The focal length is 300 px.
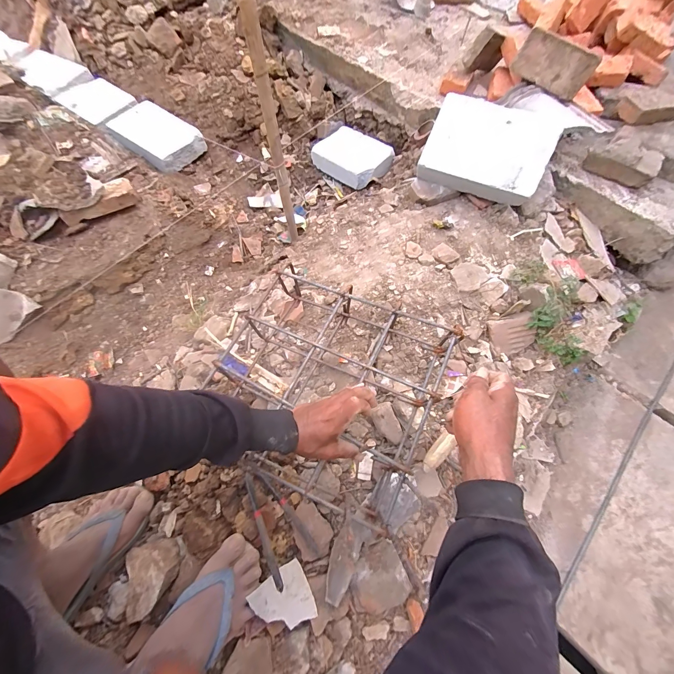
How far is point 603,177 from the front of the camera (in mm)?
915

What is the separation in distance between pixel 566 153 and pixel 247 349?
3.820 ft

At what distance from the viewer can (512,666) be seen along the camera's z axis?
0.658 feet

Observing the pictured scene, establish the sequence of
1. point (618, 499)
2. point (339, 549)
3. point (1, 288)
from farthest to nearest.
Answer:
point (1, 288)
point (618, 499)
point (339, 549)

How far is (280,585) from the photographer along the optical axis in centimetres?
46.6

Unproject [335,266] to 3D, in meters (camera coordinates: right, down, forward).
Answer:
(-0.003, -0.198, 0.845)

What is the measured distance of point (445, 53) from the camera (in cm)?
121.6

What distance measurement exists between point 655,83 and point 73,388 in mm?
1782

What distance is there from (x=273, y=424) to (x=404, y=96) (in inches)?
49.78

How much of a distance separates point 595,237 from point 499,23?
1205mm

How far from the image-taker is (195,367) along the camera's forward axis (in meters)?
0.72

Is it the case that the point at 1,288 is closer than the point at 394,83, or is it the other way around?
the point at 1,288

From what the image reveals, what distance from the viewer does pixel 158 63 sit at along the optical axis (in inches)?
49.49

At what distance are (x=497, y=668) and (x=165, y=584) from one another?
1.805ft

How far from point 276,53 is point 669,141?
149.1 centimetres

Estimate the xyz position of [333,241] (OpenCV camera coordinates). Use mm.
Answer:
(-9, -285, 898)

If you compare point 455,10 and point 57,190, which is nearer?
point 57,190

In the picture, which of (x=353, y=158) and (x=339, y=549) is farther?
(x=353, y=158)

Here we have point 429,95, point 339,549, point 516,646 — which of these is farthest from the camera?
point 429,95

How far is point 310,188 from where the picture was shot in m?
1.26

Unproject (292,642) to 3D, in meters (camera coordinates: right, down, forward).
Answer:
(-0.077, 0.526, 0.518)

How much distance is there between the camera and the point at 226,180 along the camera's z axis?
4.163ft

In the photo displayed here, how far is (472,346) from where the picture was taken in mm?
726
